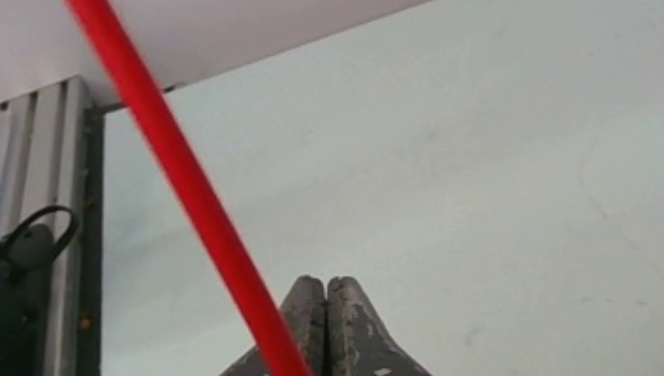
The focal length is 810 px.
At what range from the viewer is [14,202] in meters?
0.621

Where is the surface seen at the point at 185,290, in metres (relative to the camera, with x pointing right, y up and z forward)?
(-0.091, -0.064, 0.502)

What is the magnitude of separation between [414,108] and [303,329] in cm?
47.8

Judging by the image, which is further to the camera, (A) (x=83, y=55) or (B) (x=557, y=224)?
(A) (x=83, y=55)

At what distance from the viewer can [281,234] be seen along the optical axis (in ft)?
1.701

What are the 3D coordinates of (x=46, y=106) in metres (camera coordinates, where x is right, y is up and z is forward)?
(-0.255, 0.073, 0.720)

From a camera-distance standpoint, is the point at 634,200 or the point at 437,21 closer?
the point at 634,200

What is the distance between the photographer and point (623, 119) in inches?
20.15

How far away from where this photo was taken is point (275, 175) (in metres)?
0.564

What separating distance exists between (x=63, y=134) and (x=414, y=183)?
13.10 inches

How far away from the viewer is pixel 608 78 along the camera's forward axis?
0.547 meters

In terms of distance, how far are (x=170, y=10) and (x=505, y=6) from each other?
0.293m

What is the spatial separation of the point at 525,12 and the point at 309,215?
25.0cm

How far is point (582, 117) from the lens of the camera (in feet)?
1.719

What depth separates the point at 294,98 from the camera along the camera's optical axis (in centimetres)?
62.7

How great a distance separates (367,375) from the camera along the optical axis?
0.312 feet
